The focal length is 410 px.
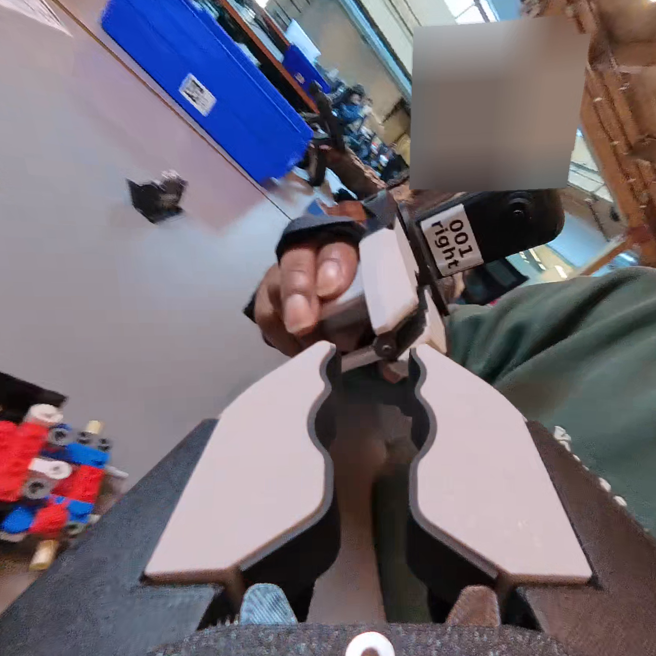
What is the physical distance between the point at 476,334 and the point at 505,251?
162 millimetres

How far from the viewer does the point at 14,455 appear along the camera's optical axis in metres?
0.158

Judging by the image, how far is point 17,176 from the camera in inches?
11.90

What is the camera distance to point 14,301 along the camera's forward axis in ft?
0.750

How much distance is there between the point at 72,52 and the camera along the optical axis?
51.2cm

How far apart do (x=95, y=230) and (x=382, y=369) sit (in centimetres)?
22.9

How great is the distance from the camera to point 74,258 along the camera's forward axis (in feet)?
0.928

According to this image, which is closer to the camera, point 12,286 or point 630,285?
point 12,286

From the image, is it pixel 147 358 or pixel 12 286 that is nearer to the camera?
pixel 12 286

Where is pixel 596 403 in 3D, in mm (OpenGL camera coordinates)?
(201, -57, -272)

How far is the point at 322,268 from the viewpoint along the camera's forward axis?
0.185 metres

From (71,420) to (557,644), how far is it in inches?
8.44

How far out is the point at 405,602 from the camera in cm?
24.0

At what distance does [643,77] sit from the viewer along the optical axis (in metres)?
4.352

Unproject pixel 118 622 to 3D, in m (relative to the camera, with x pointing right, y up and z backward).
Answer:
(-0.028, -0.041, -0.055)

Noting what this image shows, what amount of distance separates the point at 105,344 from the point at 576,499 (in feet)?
0.814

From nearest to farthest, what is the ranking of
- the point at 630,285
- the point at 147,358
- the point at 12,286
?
the point at 12,286 < the point at 147,358 < the point at 630,285

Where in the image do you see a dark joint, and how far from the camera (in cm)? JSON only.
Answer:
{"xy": [378, 352], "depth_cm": 14.4}
